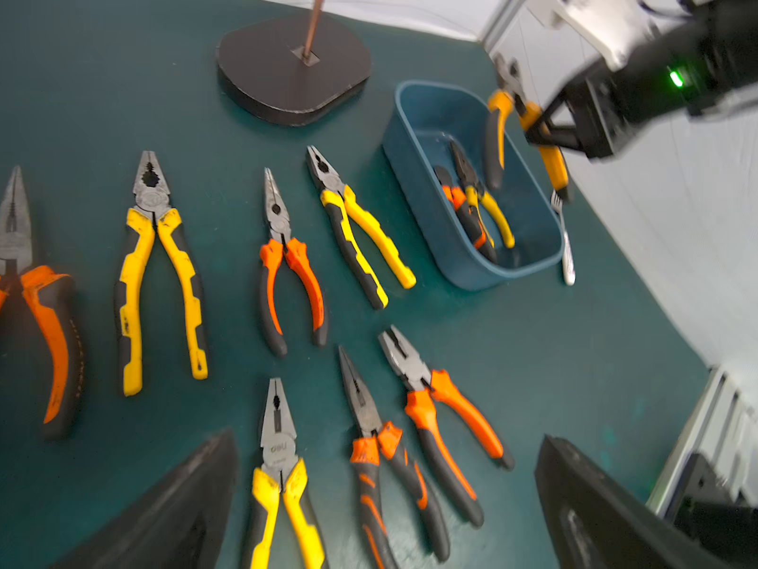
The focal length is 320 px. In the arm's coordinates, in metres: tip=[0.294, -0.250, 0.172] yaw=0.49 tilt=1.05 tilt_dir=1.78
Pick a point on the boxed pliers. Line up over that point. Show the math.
Boxed pliers: at (475, 212)
Going straight down, the gripper lands at: (291, 462)
Error right in the picture ~ 0.194 m
Error up in the picture ~ 0.264 m
Picture right, in the arm's axes = (cos(yaw), sin(yaw)) = (cos(0.49), sin(0.49)) = (0.882, 0.471)
Picture up, in the arm's axes = (-sin(yaw), cos(yaw)) = (-0.471, 0.882)
Move = error right * picture right + error up * picture up = 0.194 * (0.882, 0.471) + 0.264 * (-0.471, 0.882) = (0.047, 0.324) m
Goal = tip + move = (0.294, -0.250) + (0.047, 0.324) = (0.341, 0.074) m
Distance to move = sqrt(0.047**2 + 0.324**2) = 0.327 m
Lined up to begin with (within 0.02 m)? 0.327 >= 0.02, so no
